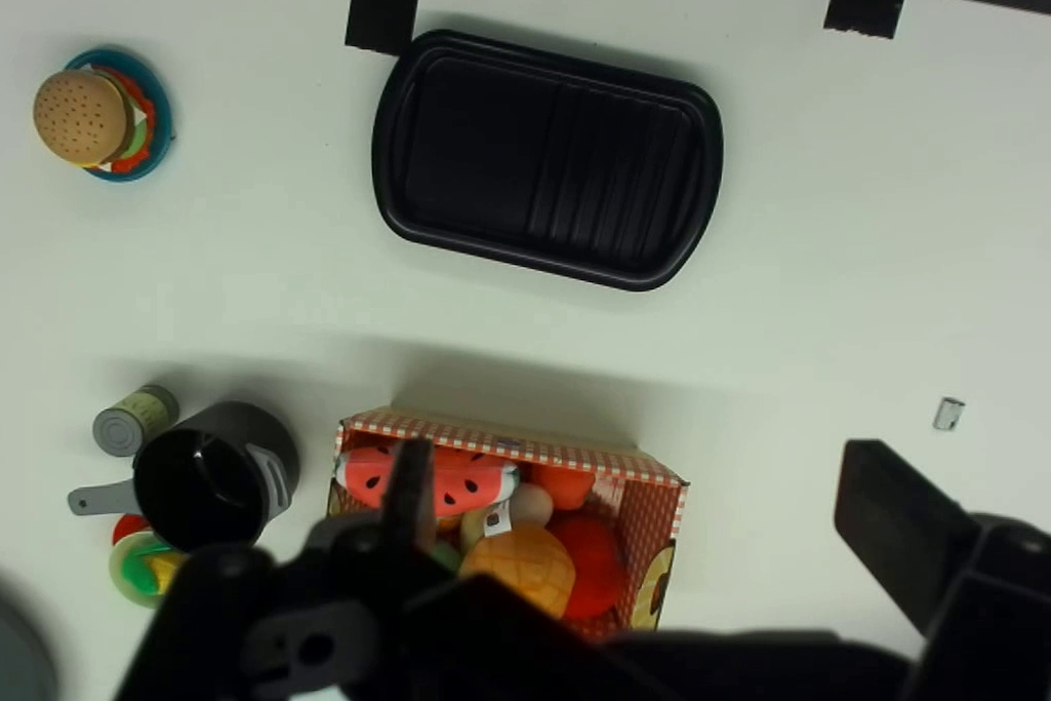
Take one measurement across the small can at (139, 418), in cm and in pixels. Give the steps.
True size ≈ 7.0 cm
Edge pixels: (98, 446), (172, 396)
Apparent size = √((172 - 98)² + (446 - 396)²) = 89 px
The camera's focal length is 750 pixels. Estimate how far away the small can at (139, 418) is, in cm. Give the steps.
Distance from the camera = focal length × true size / apparent size = 750 × 7.0 / 89 = 59.0 cm
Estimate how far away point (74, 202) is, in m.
0.62
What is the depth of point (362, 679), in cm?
11.6
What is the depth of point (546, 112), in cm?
56.6
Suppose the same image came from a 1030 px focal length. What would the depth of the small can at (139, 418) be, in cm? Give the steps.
Distance from the camera = focal length × true size / apparent size = 1030 × 7.0 / 89 = 81.0 cm
